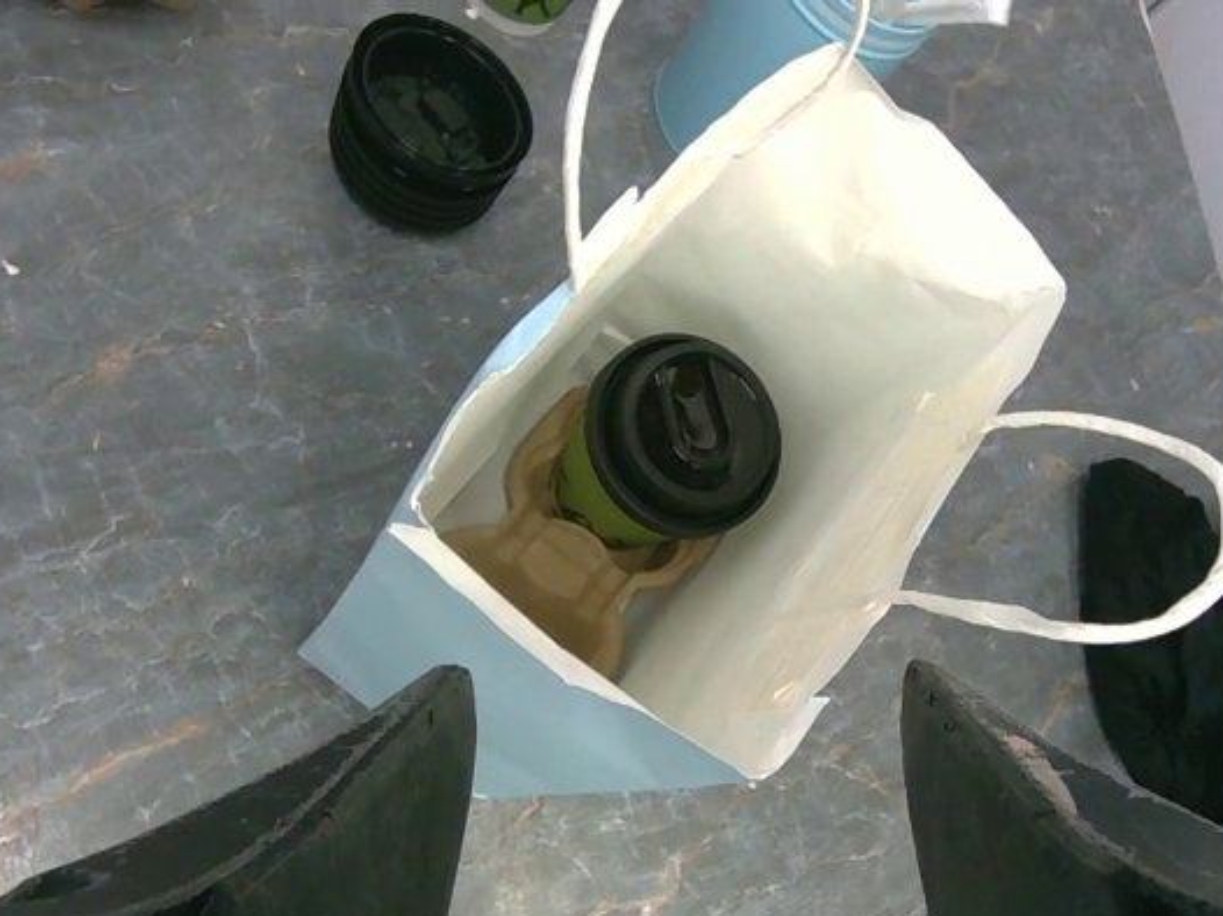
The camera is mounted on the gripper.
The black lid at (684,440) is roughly 3 inches across.
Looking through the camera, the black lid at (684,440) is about 16 inches away.
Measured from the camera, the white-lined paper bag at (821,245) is 15 inches away.
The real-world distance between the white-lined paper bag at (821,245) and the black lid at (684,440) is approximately 4 inches.
